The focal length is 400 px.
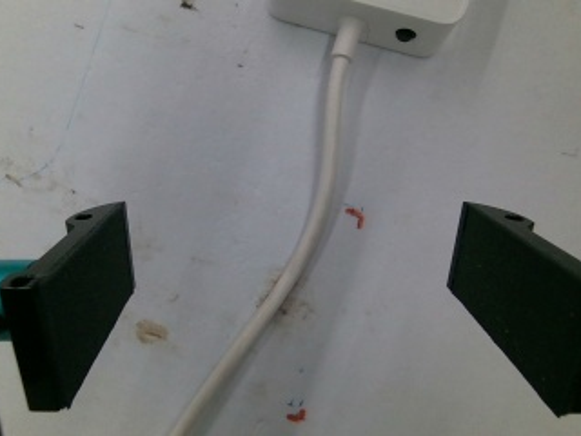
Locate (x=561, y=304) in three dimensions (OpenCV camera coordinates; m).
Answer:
(0.049, 0.016, 0.076)

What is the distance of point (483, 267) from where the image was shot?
98 mm

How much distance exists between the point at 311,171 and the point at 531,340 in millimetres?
124

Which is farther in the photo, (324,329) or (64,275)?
(324,329)

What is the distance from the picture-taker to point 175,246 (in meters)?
0.189

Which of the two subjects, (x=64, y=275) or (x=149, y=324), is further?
(x=149, y=324)

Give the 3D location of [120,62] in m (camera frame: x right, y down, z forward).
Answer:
(-0.087, -0.080, 0.194)

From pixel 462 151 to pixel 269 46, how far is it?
0.106 m

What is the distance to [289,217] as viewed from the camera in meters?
0.190

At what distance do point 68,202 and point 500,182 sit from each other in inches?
8.25

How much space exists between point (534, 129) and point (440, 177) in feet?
0.160

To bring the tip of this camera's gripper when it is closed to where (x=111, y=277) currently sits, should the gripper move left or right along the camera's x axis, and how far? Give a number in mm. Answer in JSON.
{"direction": "left", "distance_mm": 43}

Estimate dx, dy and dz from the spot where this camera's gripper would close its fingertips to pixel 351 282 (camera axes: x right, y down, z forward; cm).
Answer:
(2.8, 2.3, 7.4)

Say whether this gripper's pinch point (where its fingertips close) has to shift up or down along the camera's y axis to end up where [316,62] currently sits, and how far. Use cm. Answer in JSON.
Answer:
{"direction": "up", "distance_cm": 8.3}

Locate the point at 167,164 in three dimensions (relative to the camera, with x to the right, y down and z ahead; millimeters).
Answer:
(-61, -27, 191)

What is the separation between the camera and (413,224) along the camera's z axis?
190mm

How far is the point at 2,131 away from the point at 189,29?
0.364 feet

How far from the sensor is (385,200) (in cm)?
19.0

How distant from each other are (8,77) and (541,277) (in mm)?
243

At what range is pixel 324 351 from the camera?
186 mm

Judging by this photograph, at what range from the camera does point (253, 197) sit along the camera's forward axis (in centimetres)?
19.0

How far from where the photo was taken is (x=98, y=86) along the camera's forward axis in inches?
7.62

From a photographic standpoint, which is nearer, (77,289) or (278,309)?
(77,289)

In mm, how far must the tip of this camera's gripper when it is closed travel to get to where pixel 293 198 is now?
78

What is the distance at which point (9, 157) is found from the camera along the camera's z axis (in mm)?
191
